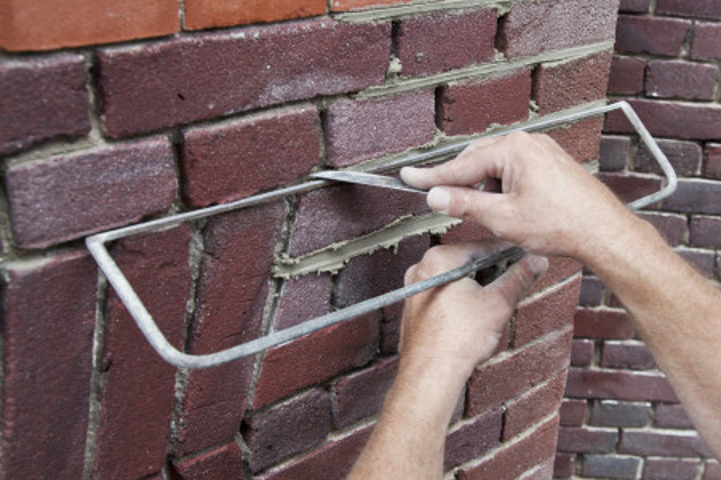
Estimate depth: the weathered brick located at (237,72). Report lengths in cm. Answer: The weathered brick located at (237,72) sits about 79.8 cm away.
Which is further off, the point at (317,381) or the metal rod located at (350,309)? Answer: That's the point at (317,381).
Guess how far the point at (179,82) is from the lens. Report lengths in cm. Answer: About 77.0 cm.
Checking: how far is the point at (191,389) from my camera right now? Report lengths in cm. Answer: Roughly 85.8 cm.
Distance of the point at (374,68) from the lens? Report lengths in cm. Answer: Roughly 87.8 cm from the viewpoint.
